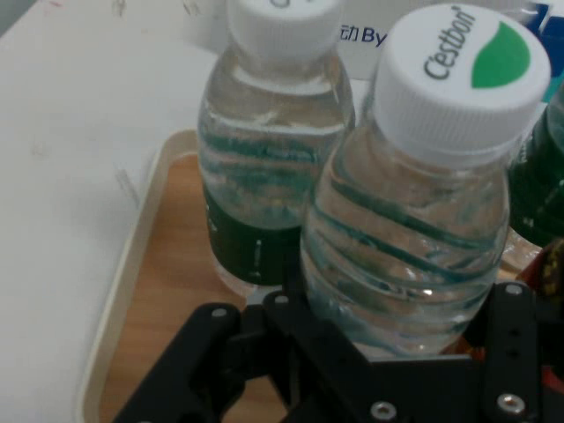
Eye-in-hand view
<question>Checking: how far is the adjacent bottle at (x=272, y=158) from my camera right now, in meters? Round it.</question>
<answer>0.16</answer>
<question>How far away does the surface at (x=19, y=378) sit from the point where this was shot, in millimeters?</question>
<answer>265</answer>
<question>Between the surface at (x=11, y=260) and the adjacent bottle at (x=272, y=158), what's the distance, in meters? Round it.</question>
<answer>0.21</answer>
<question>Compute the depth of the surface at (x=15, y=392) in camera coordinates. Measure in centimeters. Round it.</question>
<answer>26</answer>
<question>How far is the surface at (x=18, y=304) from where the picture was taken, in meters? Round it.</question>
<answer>0.29</answer>
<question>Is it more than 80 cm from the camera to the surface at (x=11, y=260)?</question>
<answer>No.</answer>
